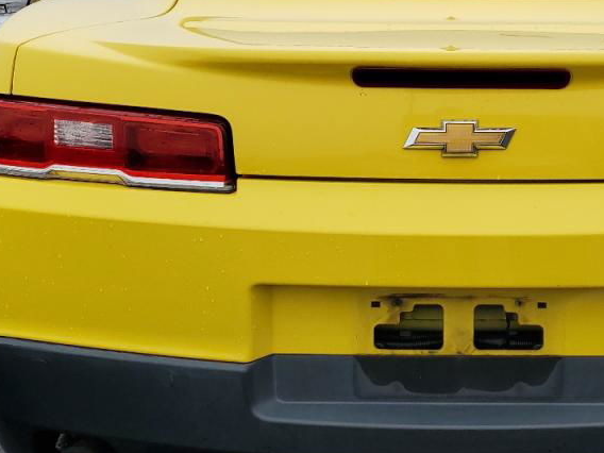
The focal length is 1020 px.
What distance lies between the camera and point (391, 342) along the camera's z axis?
6.42ft

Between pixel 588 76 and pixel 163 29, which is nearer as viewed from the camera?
pixel 588 76

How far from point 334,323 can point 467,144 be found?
1.39 ft

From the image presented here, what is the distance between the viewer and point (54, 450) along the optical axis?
2266 millimetres

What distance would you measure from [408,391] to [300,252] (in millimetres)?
347

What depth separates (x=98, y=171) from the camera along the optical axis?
2.03 metres

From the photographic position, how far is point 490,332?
76.1 inches

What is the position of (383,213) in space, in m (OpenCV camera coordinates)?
(0.15, -0.02, 1.88)

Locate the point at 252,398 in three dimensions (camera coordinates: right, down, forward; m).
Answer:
(-0.09, 0.33, 1.99)

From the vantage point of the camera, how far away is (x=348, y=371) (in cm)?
198

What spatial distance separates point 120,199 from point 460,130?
66 cm

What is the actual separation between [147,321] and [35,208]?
0.99 ft

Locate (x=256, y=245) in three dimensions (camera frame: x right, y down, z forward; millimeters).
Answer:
(-81, 34, 1921)

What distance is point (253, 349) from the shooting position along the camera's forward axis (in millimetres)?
1980

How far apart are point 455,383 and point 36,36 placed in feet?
3.61

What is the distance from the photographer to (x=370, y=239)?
1870 millimetres

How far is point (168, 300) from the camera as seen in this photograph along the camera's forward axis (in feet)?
6.53

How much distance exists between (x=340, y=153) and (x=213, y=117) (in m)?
0.25

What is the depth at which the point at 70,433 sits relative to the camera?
2145mm
